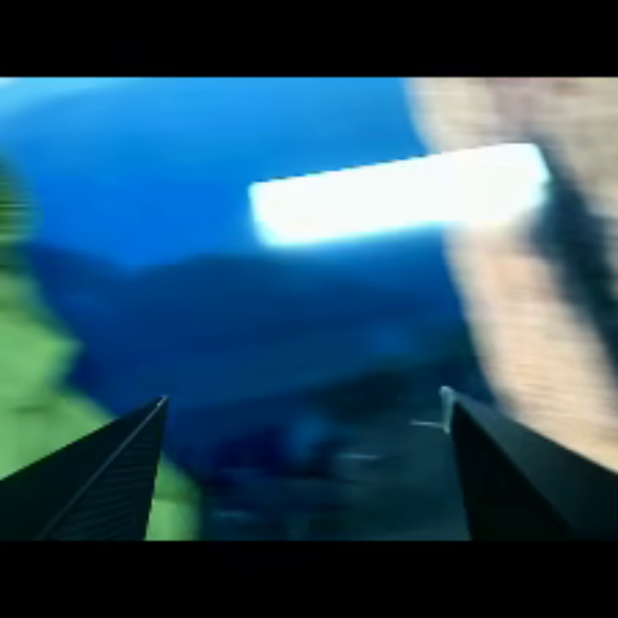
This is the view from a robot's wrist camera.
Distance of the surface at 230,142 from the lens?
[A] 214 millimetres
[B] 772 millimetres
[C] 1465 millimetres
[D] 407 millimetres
[D]
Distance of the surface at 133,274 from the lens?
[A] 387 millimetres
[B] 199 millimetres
[A]
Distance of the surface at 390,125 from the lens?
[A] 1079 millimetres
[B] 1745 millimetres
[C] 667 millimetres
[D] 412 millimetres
[D]
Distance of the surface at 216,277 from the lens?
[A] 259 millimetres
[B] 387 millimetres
[B]
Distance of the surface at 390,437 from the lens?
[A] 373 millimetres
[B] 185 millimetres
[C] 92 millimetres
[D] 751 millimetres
[A]
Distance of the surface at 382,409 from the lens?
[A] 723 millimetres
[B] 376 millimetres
[B]
